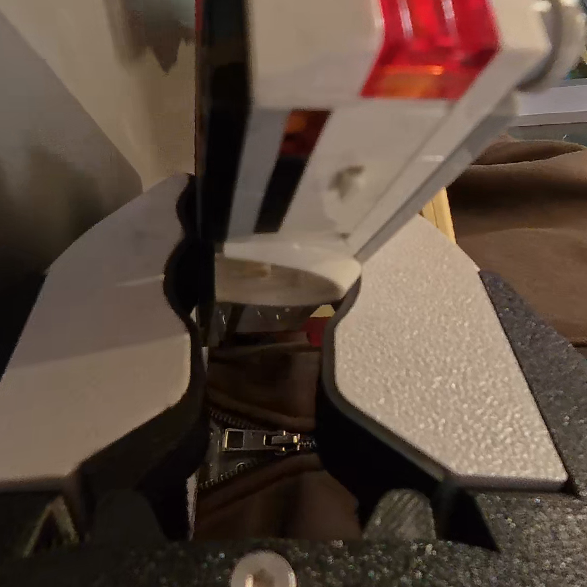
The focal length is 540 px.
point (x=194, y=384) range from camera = 7.5 centimetres
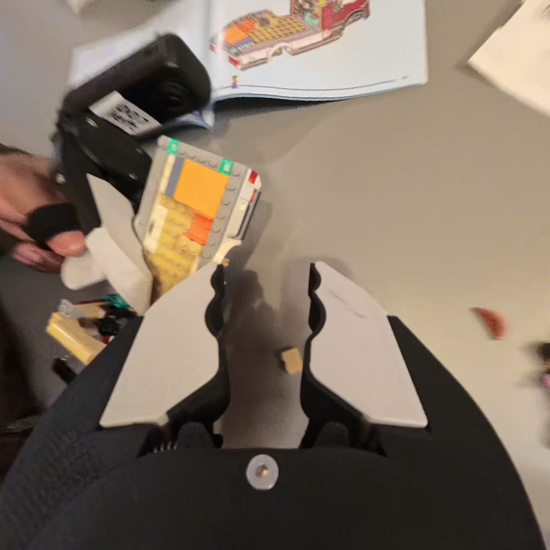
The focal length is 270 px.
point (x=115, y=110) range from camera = 19.8 centimetres
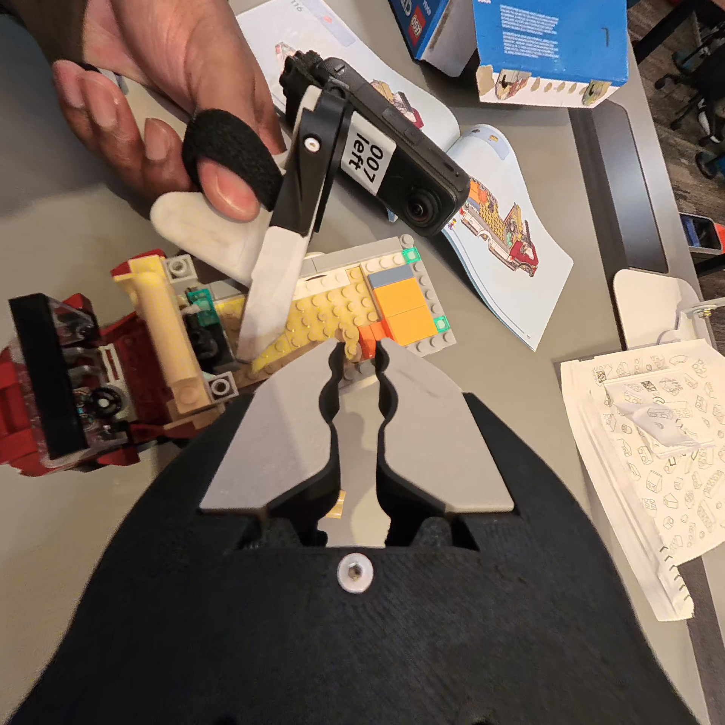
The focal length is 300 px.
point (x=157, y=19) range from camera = 11.5 centimetres
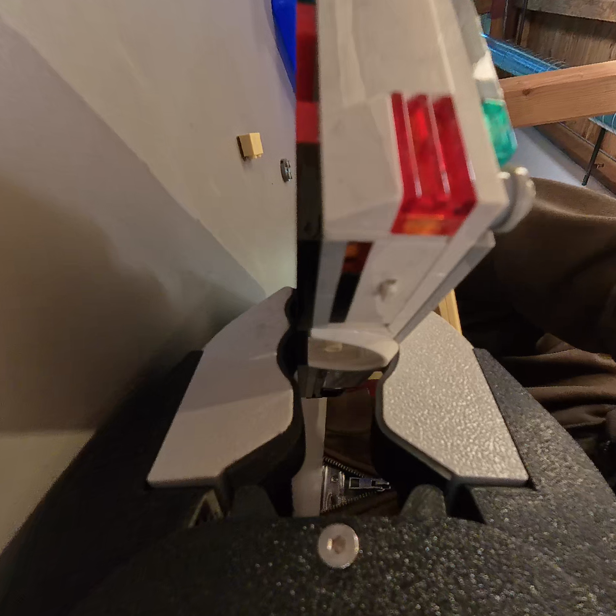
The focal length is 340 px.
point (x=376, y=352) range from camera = 8.1 centimetres
